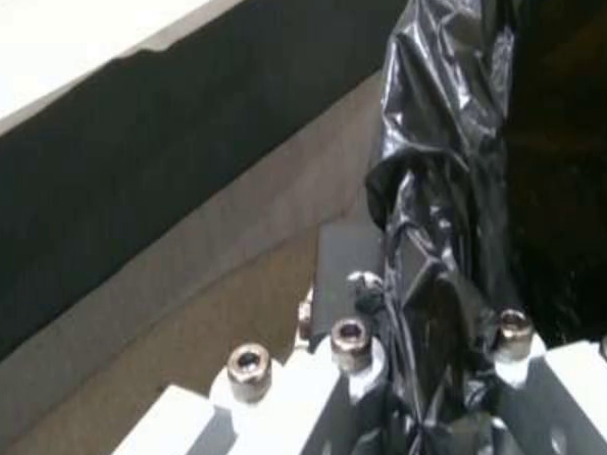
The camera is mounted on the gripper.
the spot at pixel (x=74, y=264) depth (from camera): 16.0 inches
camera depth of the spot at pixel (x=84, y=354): 20.1 inches
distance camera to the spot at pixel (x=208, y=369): 20.9 inches
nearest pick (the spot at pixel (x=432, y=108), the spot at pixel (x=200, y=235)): The spot at pixel (x=432, y=108)
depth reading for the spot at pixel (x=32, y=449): 19.6 inches
